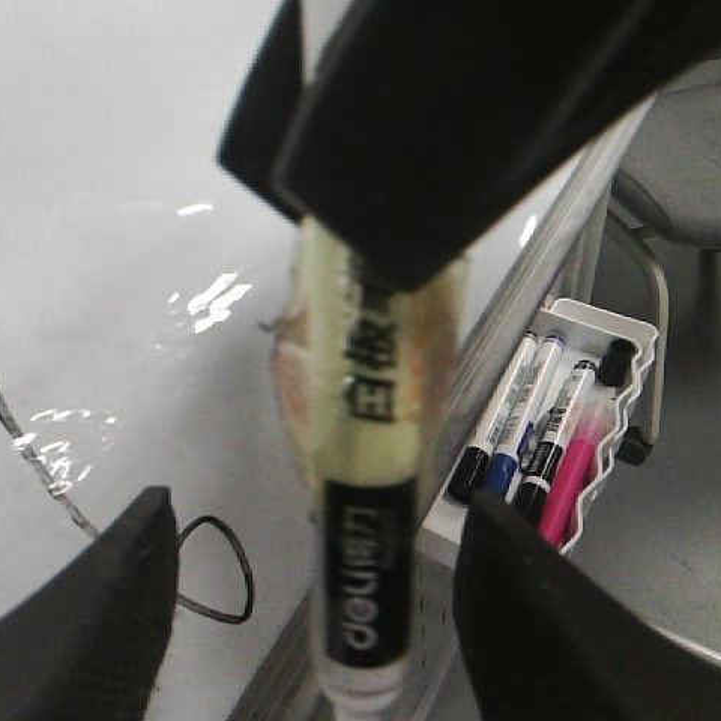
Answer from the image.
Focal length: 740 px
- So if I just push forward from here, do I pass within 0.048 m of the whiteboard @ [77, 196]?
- No
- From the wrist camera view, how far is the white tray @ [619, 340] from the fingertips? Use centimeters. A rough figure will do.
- 45 cm
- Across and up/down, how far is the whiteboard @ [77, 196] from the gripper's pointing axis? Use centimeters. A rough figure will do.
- Left 6 cm, then up 4 cm
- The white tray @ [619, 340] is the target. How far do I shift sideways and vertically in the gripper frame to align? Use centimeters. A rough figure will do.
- Right 21 cm, then down 11 cm
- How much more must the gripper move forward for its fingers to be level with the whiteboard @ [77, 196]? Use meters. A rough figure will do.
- 0.10 m
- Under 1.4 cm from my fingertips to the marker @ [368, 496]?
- No
